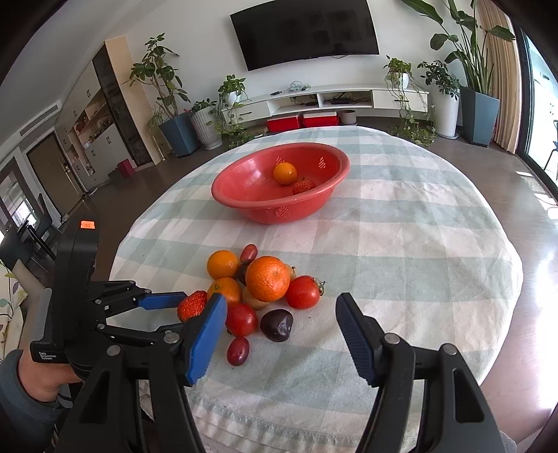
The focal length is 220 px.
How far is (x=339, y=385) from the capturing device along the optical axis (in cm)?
13.6

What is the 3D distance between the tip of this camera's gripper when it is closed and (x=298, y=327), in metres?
0.070

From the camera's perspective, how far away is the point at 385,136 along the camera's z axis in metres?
0.432

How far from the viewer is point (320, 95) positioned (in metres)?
1.621

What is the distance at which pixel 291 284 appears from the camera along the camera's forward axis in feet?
0.622

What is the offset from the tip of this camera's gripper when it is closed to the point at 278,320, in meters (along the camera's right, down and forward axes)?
(-0.002, 0.030, 0.043)

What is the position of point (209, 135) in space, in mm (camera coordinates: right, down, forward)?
(-785, -1199, 2087)

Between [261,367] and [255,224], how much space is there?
0.194 meters

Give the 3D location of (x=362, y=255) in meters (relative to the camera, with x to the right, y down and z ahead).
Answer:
(0.091, 0.014, 0.222)

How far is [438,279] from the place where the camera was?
0.568ft

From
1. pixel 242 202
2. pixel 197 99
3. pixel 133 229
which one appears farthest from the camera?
pixel 197 99

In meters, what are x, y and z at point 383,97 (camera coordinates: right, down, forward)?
(0.882, -1.237, 1.359)

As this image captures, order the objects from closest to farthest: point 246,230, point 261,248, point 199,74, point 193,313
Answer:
point 193,313 < point 261,248 < point 246,230 < point 199,74

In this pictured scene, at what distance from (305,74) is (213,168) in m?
1.978

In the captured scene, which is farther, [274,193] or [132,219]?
[132,219]

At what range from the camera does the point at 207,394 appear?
145 mm

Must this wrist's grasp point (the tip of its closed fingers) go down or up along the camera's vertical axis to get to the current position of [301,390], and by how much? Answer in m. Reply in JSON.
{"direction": "down", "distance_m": 0.080}

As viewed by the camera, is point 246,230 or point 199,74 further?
point 199,74

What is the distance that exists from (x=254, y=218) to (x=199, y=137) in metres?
2.378

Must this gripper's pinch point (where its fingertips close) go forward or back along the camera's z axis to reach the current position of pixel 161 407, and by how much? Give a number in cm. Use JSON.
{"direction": "back", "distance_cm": 9.0}

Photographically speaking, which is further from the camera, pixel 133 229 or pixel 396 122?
pixel 396 122

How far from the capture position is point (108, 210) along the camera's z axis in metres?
2.092

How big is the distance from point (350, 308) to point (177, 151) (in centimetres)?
286.5

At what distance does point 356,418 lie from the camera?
11.2 cm

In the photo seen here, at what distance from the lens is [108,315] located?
15.0 centimetres

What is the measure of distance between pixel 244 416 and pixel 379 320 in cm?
14.2

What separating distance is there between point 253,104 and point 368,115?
3.929ft
